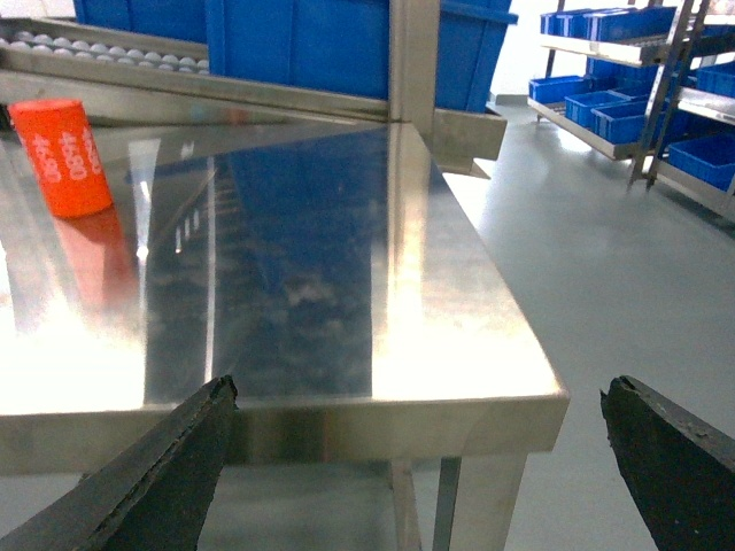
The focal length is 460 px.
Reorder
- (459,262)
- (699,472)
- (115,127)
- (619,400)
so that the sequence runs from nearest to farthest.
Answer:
1. (699,472)
2. (619,400)
3. (459,262)
4. (115,127)

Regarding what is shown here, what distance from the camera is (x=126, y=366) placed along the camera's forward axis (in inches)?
8.63

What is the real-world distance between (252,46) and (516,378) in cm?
70.6

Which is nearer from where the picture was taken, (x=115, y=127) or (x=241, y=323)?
(x=241, y=323)

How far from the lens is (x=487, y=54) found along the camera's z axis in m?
0.73

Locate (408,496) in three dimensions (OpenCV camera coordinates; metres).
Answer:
(0.075, 0.462, 1.008)

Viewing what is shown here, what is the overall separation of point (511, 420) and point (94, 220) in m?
0.35

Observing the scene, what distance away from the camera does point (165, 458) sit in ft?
0.25

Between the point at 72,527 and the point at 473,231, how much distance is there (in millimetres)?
325

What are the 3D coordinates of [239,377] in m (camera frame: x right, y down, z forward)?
(-0.063, 0.042, 0.214)

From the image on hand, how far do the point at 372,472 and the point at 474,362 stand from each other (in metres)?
1.00

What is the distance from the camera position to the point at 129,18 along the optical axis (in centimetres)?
108.3

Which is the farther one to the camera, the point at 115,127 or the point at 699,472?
the point at 115,127

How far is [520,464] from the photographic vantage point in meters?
0.24

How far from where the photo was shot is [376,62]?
28.83 inches

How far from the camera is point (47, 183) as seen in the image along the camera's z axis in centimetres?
35.7

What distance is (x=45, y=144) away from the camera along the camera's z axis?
341 millimetres

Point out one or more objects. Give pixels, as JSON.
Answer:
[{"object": "shelving rack", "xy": [629, 53]}]
